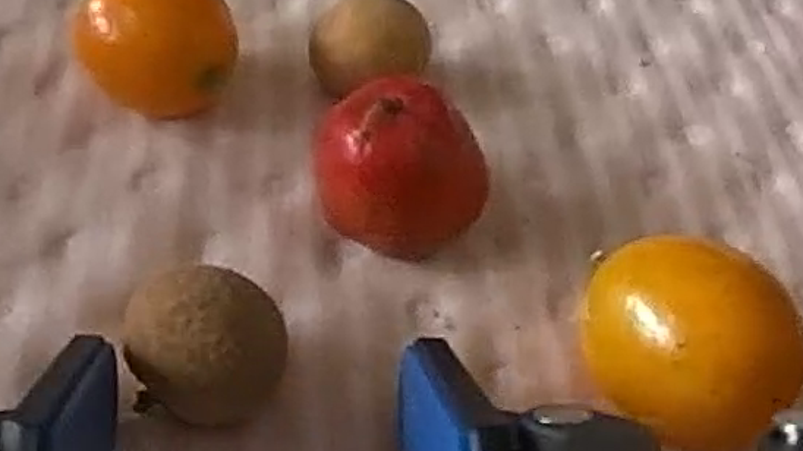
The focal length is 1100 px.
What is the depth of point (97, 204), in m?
0.207
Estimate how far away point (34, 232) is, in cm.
20.2
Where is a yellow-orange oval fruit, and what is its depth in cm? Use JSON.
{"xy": [695, 341], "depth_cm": 15.2}
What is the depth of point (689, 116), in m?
0.226
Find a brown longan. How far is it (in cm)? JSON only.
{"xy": [202, 341], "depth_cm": 16.1}
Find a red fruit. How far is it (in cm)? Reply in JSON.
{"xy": [400, 163], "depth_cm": 18.5}
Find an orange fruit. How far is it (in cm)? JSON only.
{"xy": [154, 37], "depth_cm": 21.4}
